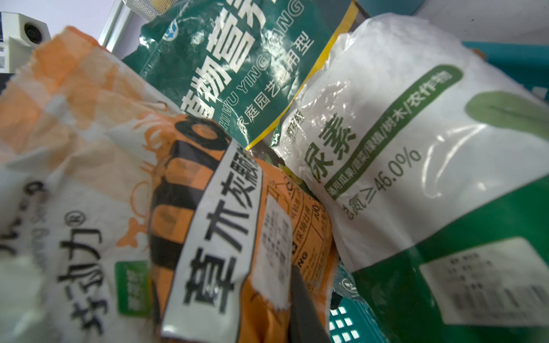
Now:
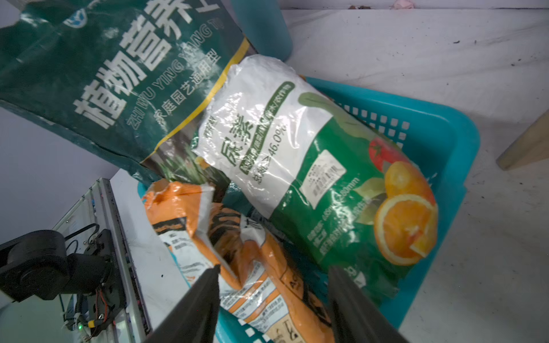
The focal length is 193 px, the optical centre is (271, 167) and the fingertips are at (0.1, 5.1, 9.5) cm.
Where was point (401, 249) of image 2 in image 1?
out of view
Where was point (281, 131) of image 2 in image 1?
[408, 159]
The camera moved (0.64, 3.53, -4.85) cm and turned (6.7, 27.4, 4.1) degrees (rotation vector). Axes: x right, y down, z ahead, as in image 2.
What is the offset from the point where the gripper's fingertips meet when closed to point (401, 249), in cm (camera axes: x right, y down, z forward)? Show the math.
Match in image 1: out of view, so can't triangulate
Depth by eye ≈ 11.5 cm
Right of the camera ≈ 7.8 cm
Down from the camera ≈ 4.6 cm
Offset = (right, down, depth) - fingertips = (7.8, 4.6, 11.5) - (0.1, 5.1, 9.5) = (7.7, -0.5, 2.0) cm
Would closing now pinch that exact spot? no
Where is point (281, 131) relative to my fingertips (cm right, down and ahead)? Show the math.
Match in image 1: (408, 159)
Lens distortion: small
Without the rotation = (408, 159) rotated by (-6.7, -27.4, -4.1) degrees = (298, 176)
Disparity in y = 176 - 131 = 45 px
Pixels from centre = 176 - 167 = 9 px
Depth = (focal length * move down - pixels from centre * move ahead) / disparity = (193 * 3.53 - 9 * (-4.85)) / 45 = (681.29 - (-43.65)) / 45 = 724.94 / 45 = 16.1 cm
Right of the camera ≈ 0.9 cm
Down from the camera ≈ -2.8 cm
Offset = (right, down, depth) - fingertips = (0.9, -2.8, 16.1) - (0.1, 5.1, 9.5) = (0.8, -7.9, 6.6) cm
Would closing now pinch that exact spot? no
